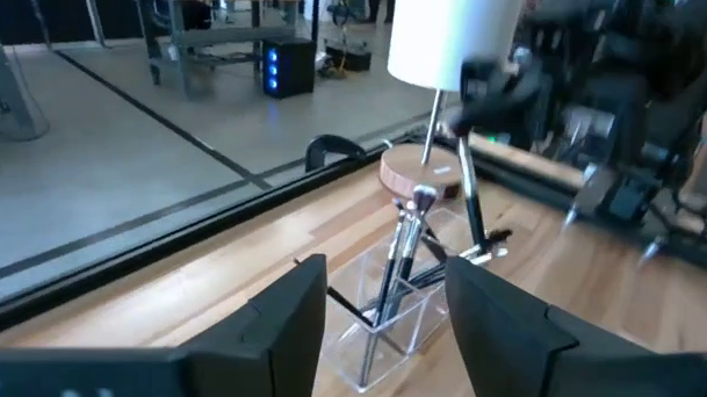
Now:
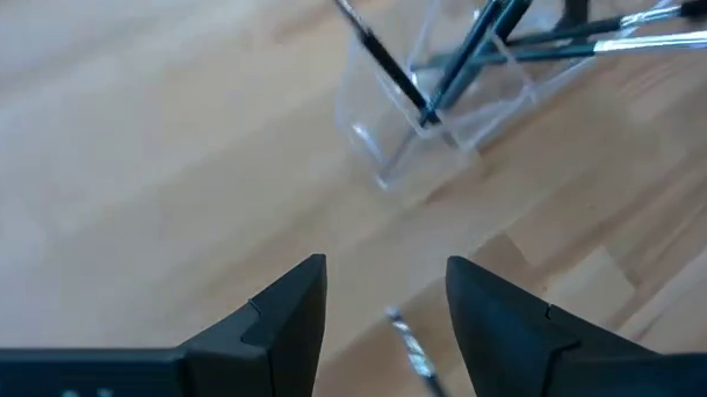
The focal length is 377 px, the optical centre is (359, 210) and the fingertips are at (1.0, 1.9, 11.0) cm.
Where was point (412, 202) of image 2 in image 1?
out of view
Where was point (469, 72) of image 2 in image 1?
[394, 304]
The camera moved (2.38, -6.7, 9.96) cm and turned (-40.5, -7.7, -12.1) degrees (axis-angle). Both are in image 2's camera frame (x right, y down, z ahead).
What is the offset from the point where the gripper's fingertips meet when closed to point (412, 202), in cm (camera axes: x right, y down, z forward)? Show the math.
In image 1: out of view, so can't triangulate
Depth ≈ 22.4 cm
Right of the camera = (x - centre x) × depth / focal length = (412 - 359) × 22.4 / 377 = 3.1 cm
Down from the camera = (y - centre y) × depth / focal length = (202 - 210) × 22.4 / 377 = -0.5 cm
From the fingertips = (right, down, depth) - fingertips = (3.1, -0.5, 22.4) - (1.0, 1.9, 11.0) = (2.1, -2.4, 11.4) cm
Is that point where the fingertips would close? no
